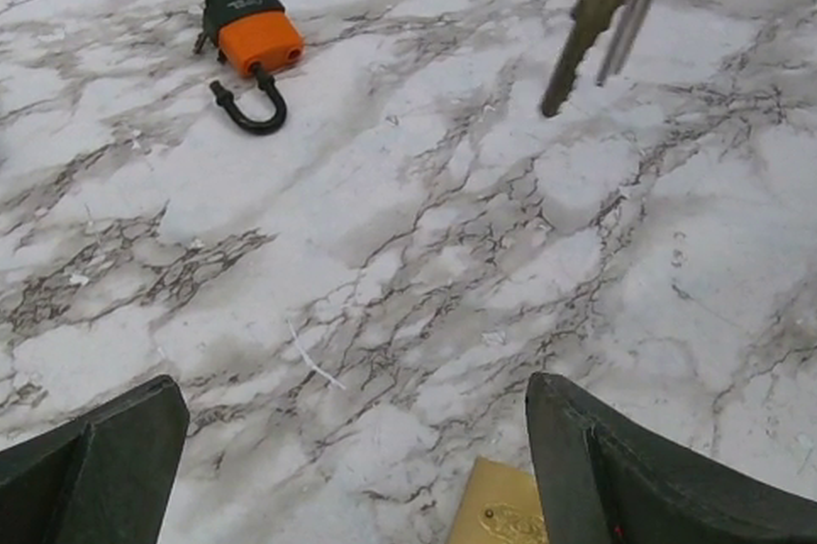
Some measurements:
The axial distance from the jaws to the brass padlock is 0.9 centimeters.
The brass padlock is positioned to the gripper's right.
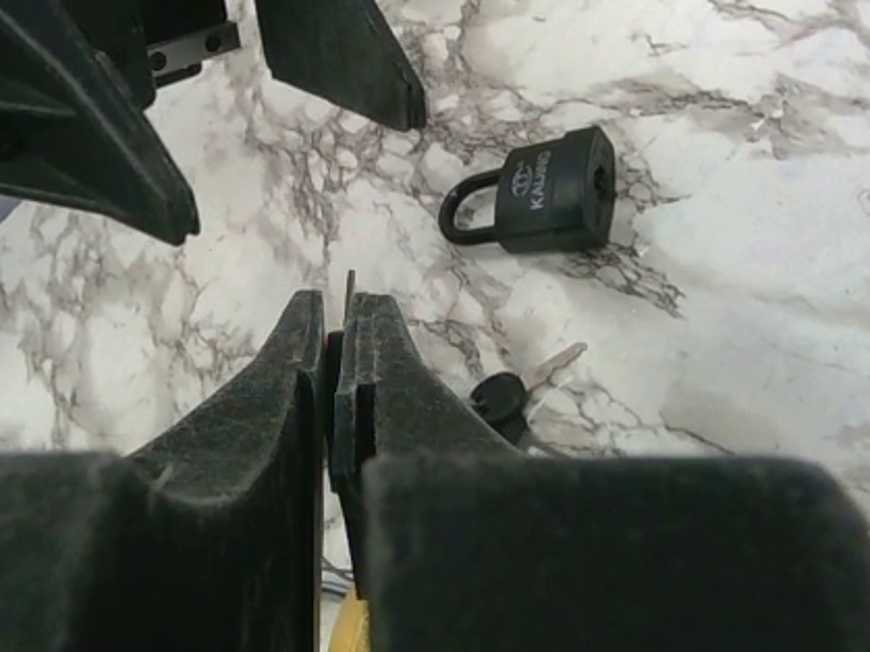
The axial distance from the jaws to the black padlock is 15.7 centimeters.
The black padlock is positioned to the gripper's right.
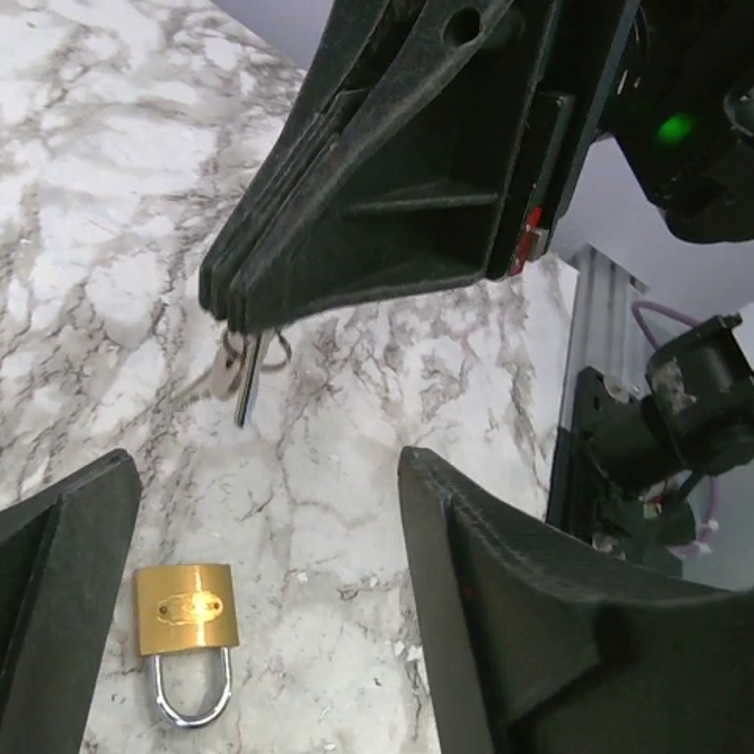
The axial distance from the jaws to the brass padlock is 2.6 centimeters.
The brass padlock is positioned to the gripper's left.
